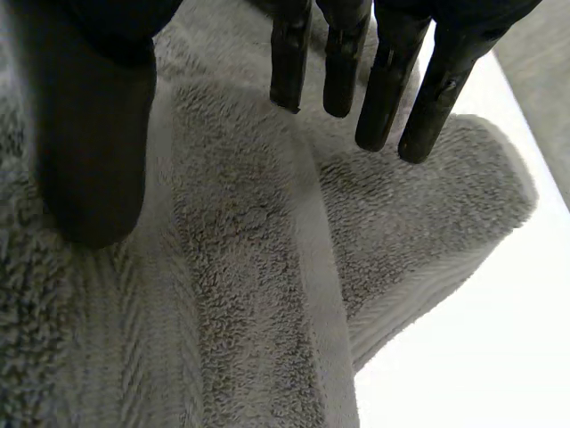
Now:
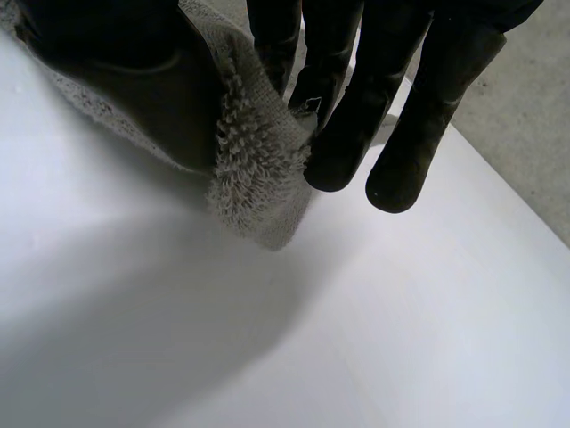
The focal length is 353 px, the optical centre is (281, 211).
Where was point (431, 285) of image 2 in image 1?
out of view
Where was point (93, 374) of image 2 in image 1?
out of view
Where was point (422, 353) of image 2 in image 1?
out of view
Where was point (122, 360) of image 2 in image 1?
out of view
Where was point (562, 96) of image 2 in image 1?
out of view
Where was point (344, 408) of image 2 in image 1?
out of view
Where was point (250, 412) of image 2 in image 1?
out of view
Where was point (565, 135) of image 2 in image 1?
out of view
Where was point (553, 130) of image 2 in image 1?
out of view
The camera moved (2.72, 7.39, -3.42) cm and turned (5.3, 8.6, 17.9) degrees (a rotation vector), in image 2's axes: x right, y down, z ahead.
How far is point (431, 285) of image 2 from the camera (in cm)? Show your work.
Same point in image 1: out of view, so can't triangulate
Depth ≈ 26.6 cm
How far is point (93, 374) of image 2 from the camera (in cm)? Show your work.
Same point in image 1: out of view, so can't triangulate
Depth ≈ 13.2 cm
